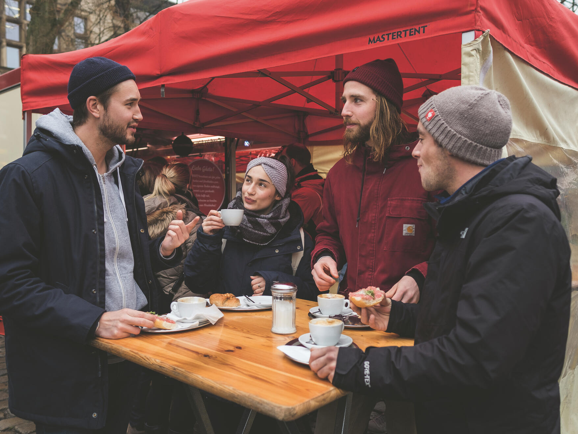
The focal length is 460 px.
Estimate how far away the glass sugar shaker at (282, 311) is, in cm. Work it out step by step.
Opposite edges: (284, 282), (282, 334)
Actual size ≈ 21.8 cm
Size in the image = sqrt((284 - 282)^2 + (334 - 282)^2) = 52 px
Distance from the camera = focal length * actual size / size in the image = 460 * 21.8 / 52 = 192.8 cm
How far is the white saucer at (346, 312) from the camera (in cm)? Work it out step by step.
Opposite edges: (308, 315), (355, 313)
Actual size ≈ 23.2 cm
Size in the image = sqrt((355 - 308)^2 + (315 - 313)^2) = 47 px
Distance from the camera = focal length * actual size / size in the image = 460 * 23.2 / 47 = 227.1 cm
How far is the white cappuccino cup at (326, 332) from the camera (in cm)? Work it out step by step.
Opposite edges: (309, 328), (343, 328)
Actual size ≈ 11.9 cm
Size in the image = 343 - 309 = 34 px
Distance from the camera = focal length * actual size / size in the image = 460 * 11.9 / 34 = 161.0 cm
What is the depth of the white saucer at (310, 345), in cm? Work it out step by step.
Opposite edges: (298, 339), (352, 342)
Actual size ≈ 19.6 cm
Size in the image = sqrt((352 - 298)^2 + (342 - 339)^2) = 54 px
Distance from the camera = focal length * actual size / size in the image = 460 * 19.6 / 54 = 167.0 cm
